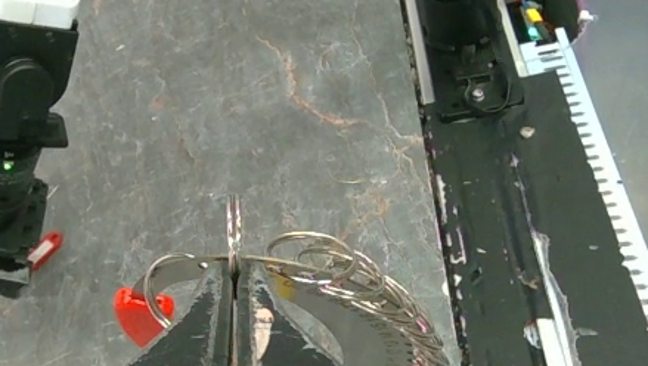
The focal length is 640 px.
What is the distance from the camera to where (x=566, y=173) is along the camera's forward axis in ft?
1.652

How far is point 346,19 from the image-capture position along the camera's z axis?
0.668 meters

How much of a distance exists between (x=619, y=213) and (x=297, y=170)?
251 mm

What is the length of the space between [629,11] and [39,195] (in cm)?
52.7

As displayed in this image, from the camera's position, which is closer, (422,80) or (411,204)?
(411,204)

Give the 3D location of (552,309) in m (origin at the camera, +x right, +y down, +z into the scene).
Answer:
(0.151, 0.085, 0.447)

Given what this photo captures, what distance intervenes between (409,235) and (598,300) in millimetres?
136

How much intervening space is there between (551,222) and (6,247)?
1.335 feet

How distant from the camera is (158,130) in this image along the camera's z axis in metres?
0.642

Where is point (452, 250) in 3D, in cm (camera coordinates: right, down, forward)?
(9.3, 5.0, 49.0)

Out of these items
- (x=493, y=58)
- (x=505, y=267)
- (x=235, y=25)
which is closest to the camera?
(x=505, y=267)

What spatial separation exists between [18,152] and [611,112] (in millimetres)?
445

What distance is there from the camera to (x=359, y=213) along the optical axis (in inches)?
20.84

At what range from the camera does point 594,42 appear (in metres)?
0.575

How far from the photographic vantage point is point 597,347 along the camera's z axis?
42.6cm

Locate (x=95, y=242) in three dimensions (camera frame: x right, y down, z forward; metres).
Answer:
(-0.215, 0.056, 0.576)

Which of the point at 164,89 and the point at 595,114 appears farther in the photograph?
the point at 164,89

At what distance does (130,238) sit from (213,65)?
216 mm

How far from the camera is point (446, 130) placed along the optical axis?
0.556 metres

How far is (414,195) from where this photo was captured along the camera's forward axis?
52.6cm

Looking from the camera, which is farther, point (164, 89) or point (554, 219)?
point (164, 89)

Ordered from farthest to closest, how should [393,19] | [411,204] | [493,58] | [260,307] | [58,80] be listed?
[393,19] → [493,58] → [411,204] → [58,80] → [260,307]

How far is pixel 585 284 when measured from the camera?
0.451 metres
